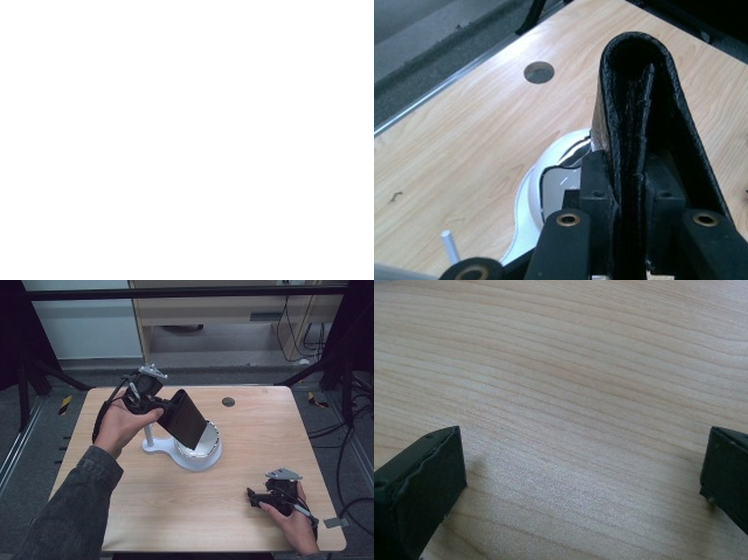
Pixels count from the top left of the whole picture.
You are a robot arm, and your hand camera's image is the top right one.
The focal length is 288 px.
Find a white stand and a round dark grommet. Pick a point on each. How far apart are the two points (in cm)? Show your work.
White stand: at (538, 192), depth: about 26.0 cm
Round dark grommet: at (538, 73), depth: about 46.5 cm
Offset across the image: about 17.3 cm
Depth offset = 46.5 - 26.0 = 20.5 cm
Distance = sqrt(offset across the image^2 + depth offset^2) = sqrt(17.3^2 + 20.5^2) = 26.8 cm
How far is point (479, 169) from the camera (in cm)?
38.1
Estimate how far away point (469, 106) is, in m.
0.430
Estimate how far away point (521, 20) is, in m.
1.439
